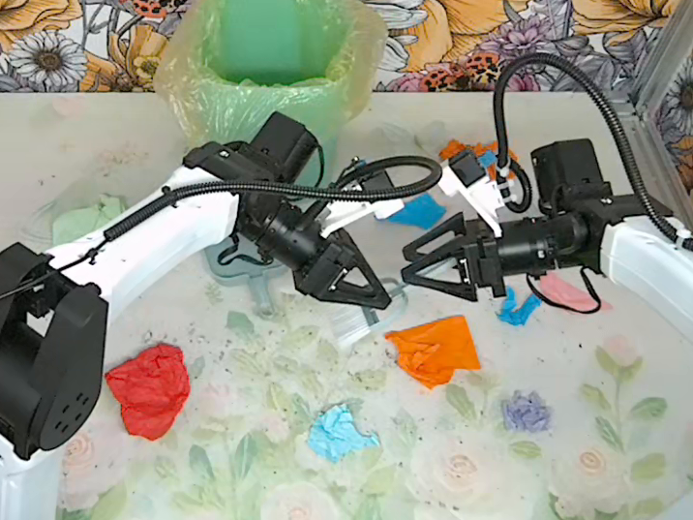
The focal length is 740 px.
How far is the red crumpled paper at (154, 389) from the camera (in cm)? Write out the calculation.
Edge pixels: (138, 352), (169, 426)
Physical size ≈ 9.7 cm
Size in the image = √((169 - 138)² + (426 - 352)²) = 80 px
Distance from the camera = focal length × physical size / size in the image = 740 × 9.7 / 80 = 89.7 cm
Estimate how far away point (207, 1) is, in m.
0.98
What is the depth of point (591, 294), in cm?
75.5
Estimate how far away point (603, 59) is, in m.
1.24
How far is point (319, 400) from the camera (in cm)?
90.5
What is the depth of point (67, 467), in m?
0.85
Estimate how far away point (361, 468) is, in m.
0.86
